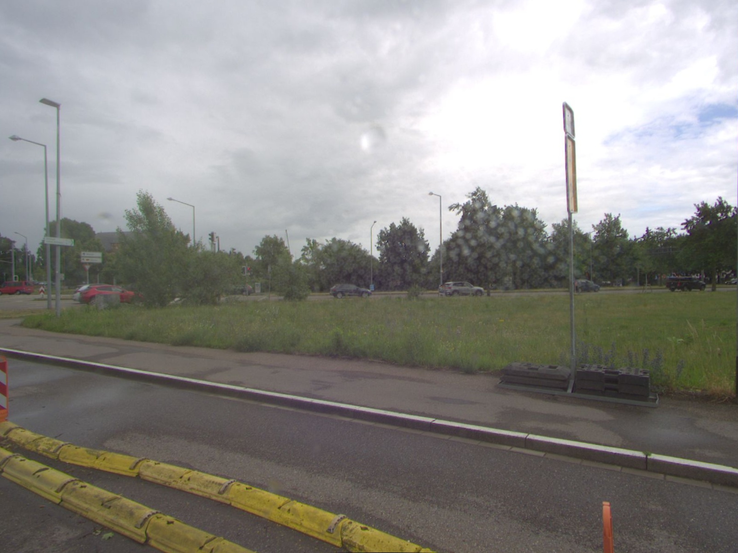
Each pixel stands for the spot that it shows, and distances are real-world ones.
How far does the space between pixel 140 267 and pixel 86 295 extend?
1335cm

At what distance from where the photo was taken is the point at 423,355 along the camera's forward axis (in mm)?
7861

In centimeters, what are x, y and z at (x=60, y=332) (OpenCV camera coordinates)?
(-932, 163, 1398)

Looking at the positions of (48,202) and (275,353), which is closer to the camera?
(275,353)

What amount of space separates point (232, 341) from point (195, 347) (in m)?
0.92

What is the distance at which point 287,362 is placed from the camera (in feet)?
27.4

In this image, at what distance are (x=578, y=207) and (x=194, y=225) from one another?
50.1 meters

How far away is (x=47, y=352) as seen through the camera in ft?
33.3

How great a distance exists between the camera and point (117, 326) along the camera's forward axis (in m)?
14.1

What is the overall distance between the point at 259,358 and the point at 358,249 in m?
58.5

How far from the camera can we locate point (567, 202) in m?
5.41

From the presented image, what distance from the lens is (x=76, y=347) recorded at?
1077 cm

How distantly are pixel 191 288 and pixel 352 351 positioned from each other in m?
18.9

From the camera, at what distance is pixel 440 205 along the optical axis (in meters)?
43.2

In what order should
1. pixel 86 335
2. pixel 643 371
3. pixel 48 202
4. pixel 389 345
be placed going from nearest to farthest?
1. pixel 643 371
2. pixel 389 345
3. pixel 86 335
4. pixel 48 202

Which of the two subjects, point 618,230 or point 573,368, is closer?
point 573,368

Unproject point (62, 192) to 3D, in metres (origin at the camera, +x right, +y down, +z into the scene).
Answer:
(-11.79, -3.09, 17.90)

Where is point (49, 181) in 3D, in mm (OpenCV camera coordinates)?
(-19219, -5483, 28012)

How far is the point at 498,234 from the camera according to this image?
43.2 m

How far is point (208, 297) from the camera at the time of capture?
26374mm

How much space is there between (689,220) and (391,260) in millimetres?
39209

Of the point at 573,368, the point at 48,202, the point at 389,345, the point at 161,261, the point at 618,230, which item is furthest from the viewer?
the point at 618,230

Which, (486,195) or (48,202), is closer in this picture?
(48,202)
